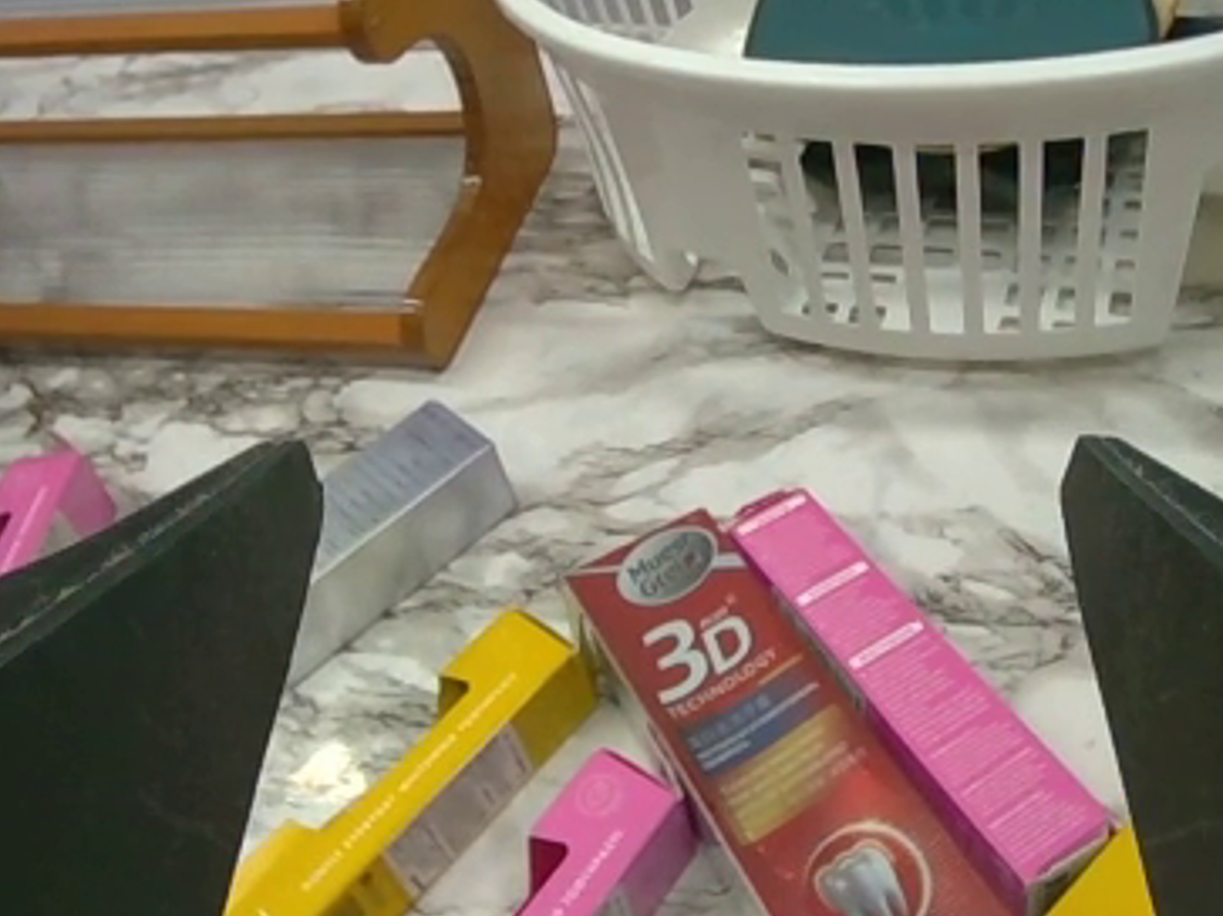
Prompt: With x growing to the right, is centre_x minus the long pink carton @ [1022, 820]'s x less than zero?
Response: yes

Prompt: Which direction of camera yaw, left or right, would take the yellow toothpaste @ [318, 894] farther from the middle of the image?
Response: right

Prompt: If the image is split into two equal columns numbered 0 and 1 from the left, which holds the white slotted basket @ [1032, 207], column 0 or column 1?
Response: column 1

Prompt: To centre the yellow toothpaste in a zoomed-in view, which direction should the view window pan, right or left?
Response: left

